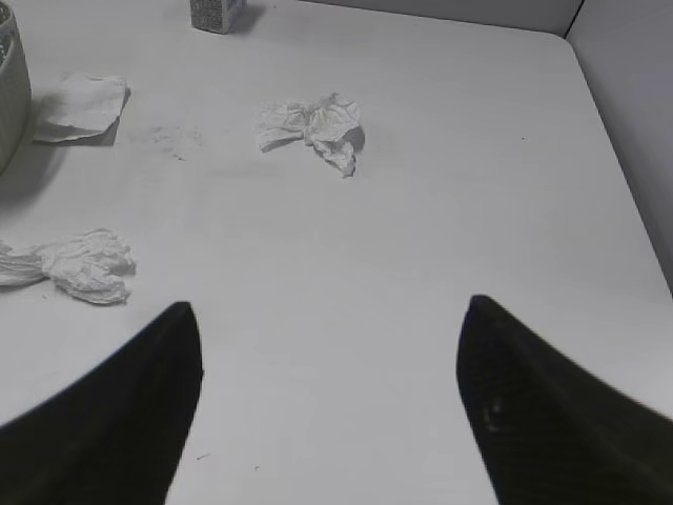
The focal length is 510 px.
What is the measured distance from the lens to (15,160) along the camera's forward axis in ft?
1.365

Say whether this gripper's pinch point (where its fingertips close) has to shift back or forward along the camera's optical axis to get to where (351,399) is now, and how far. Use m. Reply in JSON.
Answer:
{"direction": "forward", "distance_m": 0.195}

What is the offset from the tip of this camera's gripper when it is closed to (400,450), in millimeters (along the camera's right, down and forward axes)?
(37, 100, 178)

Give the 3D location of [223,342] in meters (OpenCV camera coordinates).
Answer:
(-0.074, 0.070, 0.332)

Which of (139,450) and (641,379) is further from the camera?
(641,379)

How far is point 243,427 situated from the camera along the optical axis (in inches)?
11.76

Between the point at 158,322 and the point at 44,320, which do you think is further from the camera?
the point at 44,320

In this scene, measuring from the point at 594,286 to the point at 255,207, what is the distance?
266 millimetres

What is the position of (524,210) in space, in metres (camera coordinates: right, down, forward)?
(0.156, -0.019, 0.435)

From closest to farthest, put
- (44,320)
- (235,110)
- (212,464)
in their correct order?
(212,464) < (44,320) < (235,110)

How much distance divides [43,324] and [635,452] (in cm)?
34.6

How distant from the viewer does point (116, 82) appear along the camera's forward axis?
0.473 metres

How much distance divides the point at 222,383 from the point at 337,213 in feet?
0.528

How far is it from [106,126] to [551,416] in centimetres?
44.6

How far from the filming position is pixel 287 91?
1.675ft

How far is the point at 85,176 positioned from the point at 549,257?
1.216 ft

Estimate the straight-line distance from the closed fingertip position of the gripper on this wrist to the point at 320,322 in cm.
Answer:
22.9

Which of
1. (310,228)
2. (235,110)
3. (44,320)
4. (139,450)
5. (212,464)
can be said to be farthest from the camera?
(235,110)

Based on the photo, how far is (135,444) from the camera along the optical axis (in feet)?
0.274

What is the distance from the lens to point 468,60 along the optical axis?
0.578 meters

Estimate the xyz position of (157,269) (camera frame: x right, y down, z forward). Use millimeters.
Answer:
(-127, 26, 362)

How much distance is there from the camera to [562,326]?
36.5 centimetres

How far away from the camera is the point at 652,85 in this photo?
48.0cm

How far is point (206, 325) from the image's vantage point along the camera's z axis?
13.31 inches

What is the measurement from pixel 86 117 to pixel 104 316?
0.198 m

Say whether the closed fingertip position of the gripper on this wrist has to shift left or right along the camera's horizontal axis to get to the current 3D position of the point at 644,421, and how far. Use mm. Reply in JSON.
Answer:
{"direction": "right", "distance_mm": 43}

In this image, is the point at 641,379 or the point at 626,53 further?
the point at 626,53
